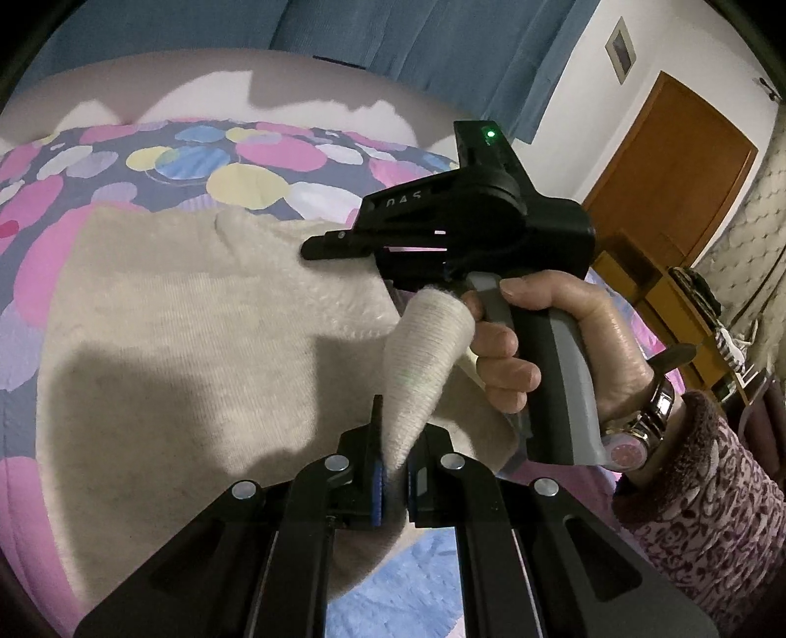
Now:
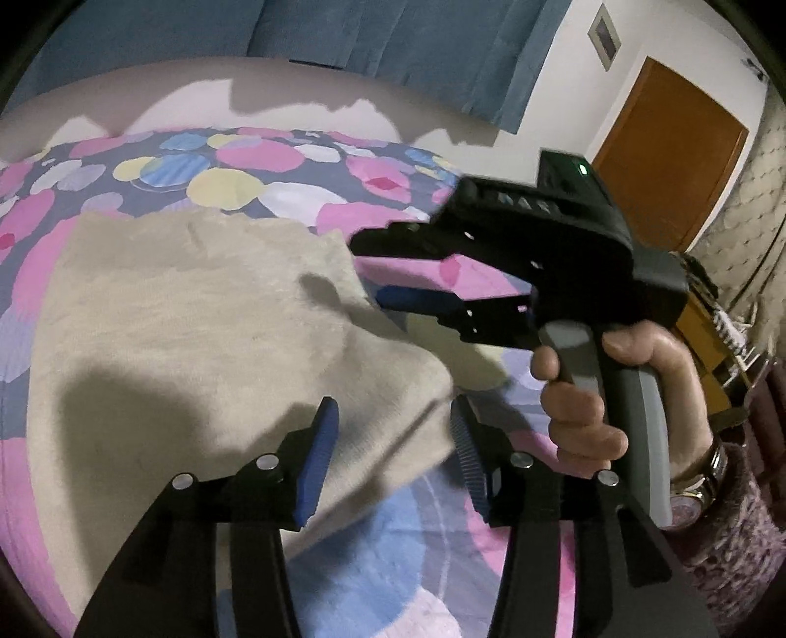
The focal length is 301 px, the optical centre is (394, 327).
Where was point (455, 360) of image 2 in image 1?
hidden
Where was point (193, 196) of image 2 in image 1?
[213, 192]
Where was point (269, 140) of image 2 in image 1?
[290, 137]
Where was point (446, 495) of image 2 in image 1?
hidden
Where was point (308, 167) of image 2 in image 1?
[331, 168]
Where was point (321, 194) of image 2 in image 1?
[346, 197]
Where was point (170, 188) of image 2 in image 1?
[188, 181]
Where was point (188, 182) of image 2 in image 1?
[207, 176]
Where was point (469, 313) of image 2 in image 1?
moved
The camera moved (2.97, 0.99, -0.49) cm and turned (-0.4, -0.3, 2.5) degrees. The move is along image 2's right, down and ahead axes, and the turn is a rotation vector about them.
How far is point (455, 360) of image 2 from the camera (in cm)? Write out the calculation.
In image 1: hidden, so can't triangulate
Depth ≈ 22.8 cm
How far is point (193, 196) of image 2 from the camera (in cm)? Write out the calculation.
In image 1: (213, 192)
Lens distortion: too large to triangulate
Depth ≈ 26.0 cm
